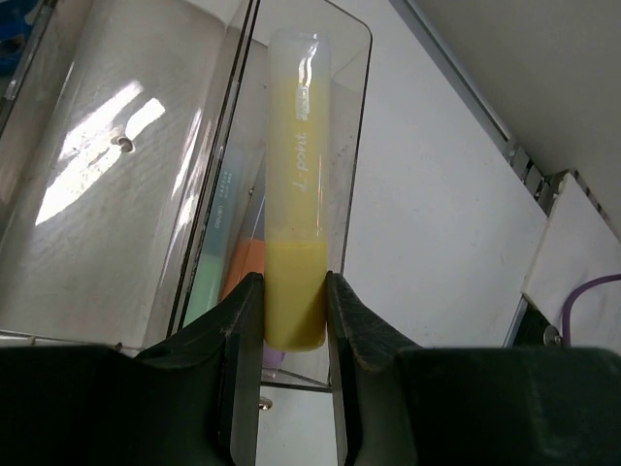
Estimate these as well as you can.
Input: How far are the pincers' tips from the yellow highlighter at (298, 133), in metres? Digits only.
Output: 0.055
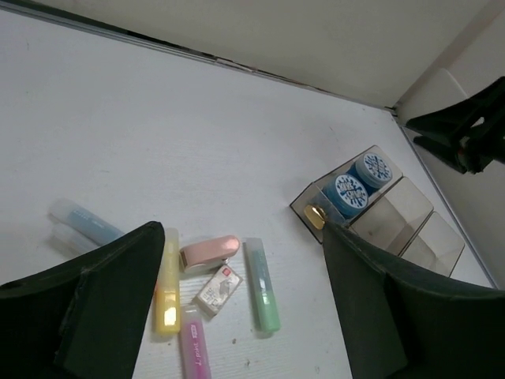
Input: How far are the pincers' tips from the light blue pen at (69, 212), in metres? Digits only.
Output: 0.262
